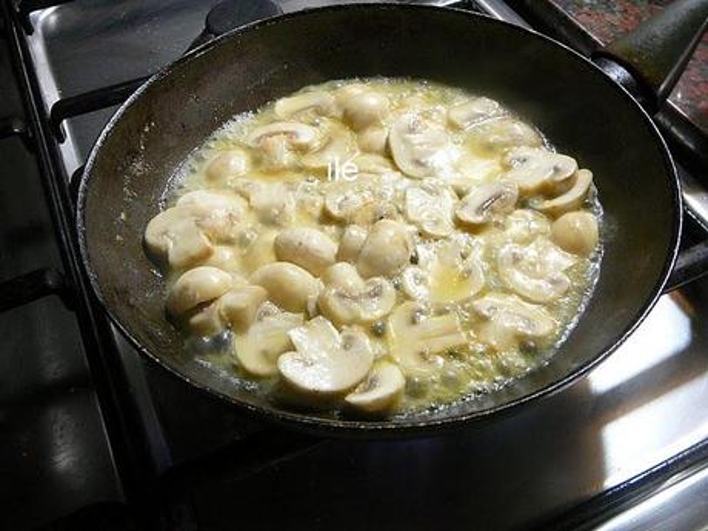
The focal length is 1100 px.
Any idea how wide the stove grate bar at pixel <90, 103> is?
approx. 1.0 centimeters
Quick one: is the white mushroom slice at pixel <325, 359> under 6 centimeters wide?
yes
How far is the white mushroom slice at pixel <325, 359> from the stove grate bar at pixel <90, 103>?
approx. 19.2 centimeters
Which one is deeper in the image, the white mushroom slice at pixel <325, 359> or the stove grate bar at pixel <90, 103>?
the stove grate bar
